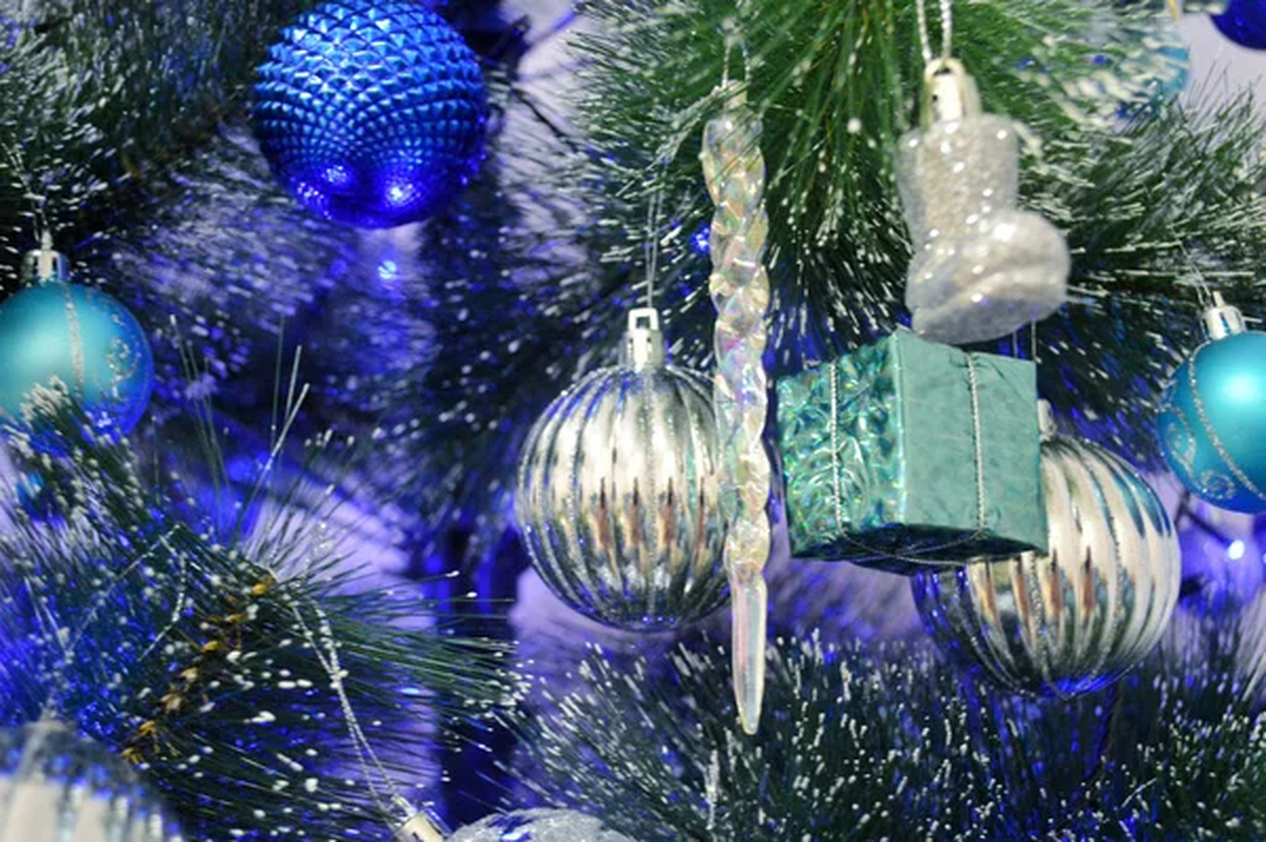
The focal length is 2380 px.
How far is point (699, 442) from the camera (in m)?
0.544
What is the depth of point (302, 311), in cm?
64.6
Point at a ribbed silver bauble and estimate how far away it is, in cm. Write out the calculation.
Location: (629, 492)
Endpoints: (629, 627), (634, 311)
Size in the image = sqrt((634 - 629)**2 + (627 - 311)**2) = 316 px
Actual size ~ 7.2 cm
Depth = focal length * actual size / size in the image = 2380 * 7.2 / 316 = 54.2 cm
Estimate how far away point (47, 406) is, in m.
0.519
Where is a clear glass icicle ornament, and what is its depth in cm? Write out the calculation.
Location: (739, 380)
Endpoints: (733, 89), (752, 729)
Size in the image = sqrt((752 - 733)**2 + (729 - 89)**2) = 640 px
Actual size ~ 13.5 cm
Depth = focal length * actual size / size in the image = 2380 * 13.5 / 640 = 50.2 cm
